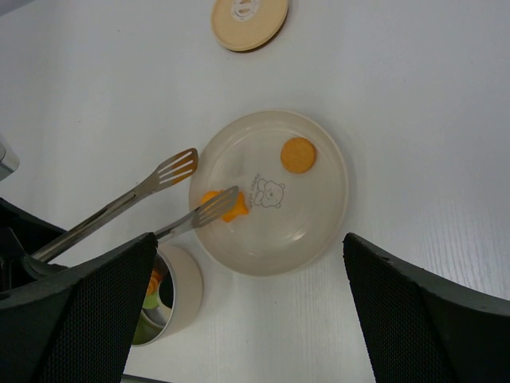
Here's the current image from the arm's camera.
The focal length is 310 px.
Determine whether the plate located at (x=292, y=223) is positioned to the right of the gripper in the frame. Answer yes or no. yes
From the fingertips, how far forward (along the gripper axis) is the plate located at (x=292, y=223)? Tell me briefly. About 12.8 cm, forward only.
